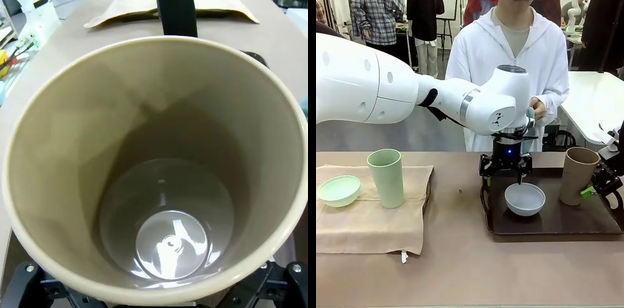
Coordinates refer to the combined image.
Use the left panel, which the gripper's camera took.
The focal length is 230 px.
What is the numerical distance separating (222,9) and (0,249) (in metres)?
0.550

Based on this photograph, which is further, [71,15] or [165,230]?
[71,15]

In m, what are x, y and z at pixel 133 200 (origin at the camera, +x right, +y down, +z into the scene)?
(-0.014, 0.032, 0.160)

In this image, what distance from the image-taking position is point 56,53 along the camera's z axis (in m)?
0.428

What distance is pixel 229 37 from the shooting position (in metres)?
0.384

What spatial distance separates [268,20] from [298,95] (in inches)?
10.81

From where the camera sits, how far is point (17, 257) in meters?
0.183

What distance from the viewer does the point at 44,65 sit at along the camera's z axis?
1.333 feet

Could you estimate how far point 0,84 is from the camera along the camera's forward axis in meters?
0.582

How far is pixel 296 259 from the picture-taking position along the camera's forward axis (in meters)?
0.166

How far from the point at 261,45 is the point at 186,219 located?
36.5 centimetres

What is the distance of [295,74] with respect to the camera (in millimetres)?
310

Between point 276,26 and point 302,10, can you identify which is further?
point 302,10

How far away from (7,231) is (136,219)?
0.173 metres

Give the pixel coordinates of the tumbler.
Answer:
(157, 128)

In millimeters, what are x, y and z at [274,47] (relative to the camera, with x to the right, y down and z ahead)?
(219, -197, 356)

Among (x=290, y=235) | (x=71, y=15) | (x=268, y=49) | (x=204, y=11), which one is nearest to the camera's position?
(x=290, y=235)

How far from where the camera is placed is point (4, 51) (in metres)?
0.691
